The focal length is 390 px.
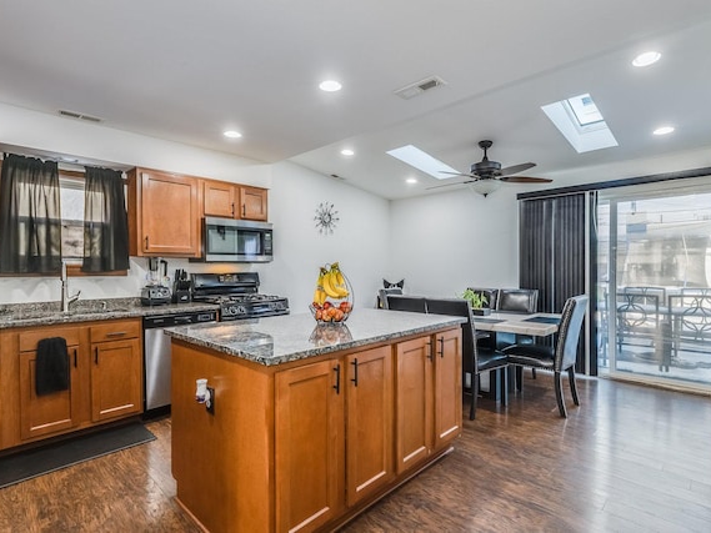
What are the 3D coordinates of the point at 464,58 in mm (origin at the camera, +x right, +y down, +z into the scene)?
(636, -1224, 2301)

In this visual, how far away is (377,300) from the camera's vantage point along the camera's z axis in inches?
264

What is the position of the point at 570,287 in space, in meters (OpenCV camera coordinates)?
(2.60, 0.26, 4.79)

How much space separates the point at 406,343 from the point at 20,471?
8.59 ft

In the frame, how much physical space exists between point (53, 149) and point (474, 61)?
3225 millimetres

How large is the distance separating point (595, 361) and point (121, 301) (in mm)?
5241

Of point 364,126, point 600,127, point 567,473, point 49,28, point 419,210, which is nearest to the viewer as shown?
point 49,28

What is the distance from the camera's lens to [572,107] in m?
3.84

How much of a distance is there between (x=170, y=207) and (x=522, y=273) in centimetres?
432

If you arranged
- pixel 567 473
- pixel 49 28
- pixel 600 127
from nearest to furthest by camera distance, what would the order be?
pixel 49 28
pixel 567 473
pixel 600 127

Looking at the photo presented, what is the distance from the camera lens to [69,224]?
333 cm

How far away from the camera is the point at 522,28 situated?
2.01 m

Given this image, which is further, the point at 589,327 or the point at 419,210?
the point at 419,210

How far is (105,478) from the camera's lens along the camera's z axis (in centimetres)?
237

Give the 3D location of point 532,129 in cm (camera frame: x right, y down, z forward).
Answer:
(167, -130, 372)

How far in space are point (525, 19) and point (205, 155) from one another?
3219 mm

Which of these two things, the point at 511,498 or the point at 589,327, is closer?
the point at 511,498

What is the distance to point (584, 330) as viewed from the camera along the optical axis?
187 inches

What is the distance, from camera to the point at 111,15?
187 cm

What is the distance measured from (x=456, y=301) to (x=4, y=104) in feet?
12.6

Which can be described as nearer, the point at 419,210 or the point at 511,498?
the point at 511,498

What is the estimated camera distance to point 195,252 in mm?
3871

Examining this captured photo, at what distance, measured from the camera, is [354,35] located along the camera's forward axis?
207 centimetres
